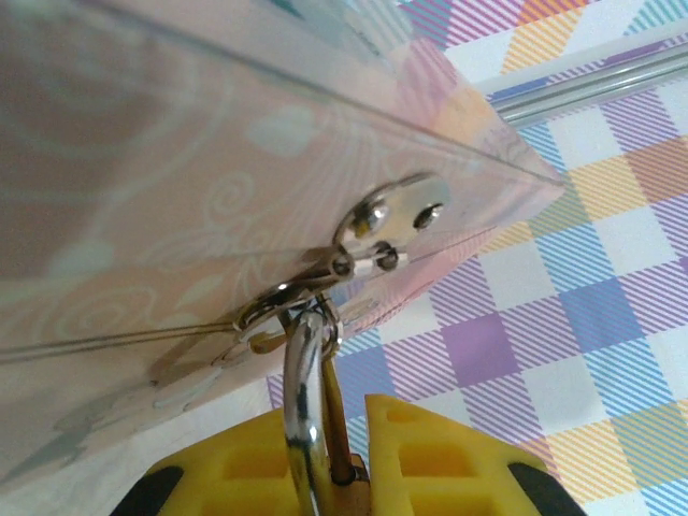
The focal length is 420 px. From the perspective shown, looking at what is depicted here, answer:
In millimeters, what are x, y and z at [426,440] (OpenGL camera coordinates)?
(15, -31, -71)

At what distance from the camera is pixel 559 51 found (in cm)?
57.9

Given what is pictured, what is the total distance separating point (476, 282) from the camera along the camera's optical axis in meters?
0.63

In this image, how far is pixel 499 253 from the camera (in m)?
0.64

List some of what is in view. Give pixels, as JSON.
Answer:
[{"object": "small brass padlock", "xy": [303, 414]}]

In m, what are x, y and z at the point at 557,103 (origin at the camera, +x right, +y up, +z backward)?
(0.334, 0.237, -0.637)

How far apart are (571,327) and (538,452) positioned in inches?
6.99

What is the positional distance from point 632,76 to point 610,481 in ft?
1.89

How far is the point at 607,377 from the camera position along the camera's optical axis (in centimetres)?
57.4

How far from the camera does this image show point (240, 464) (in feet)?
0.24

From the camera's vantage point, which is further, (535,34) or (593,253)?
(593,253)

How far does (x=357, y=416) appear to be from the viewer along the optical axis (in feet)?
1.99

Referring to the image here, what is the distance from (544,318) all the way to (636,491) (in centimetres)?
24.0

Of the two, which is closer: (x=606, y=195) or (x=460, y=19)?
(x=460, y=19)

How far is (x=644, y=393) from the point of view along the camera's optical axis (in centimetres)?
56.3

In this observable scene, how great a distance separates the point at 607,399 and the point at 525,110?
1.420 ft

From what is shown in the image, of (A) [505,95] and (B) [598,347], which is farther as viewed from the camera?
(A) [505,95]

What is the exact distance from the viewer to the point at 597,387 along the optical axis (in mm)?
572
